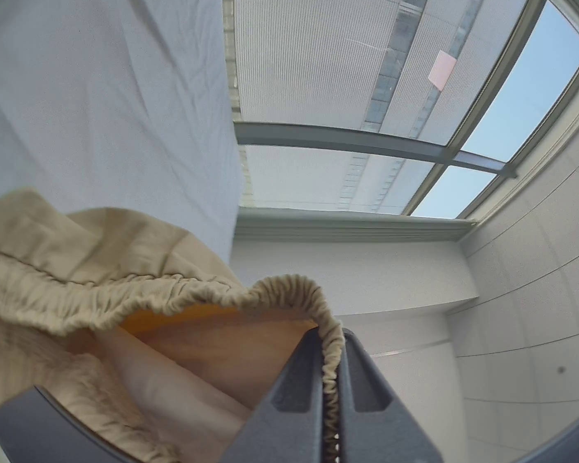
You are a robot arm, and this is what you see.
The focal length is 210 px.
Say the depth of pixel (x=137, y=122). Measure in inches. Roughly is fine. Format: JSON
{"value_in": 16}

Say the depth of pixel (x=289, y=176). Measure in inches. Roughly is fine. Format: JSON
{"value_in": 64}

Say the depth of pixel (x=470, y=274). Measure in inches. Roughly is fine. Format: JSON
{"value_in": 77}

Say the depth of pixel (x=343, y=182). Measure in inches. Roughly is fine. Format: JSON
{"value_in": 65}

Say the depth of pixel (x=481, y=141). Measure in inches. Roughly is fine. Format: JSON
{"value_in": 48}

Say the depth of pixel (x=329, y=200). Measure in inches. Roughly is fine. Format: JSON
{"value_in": 73}

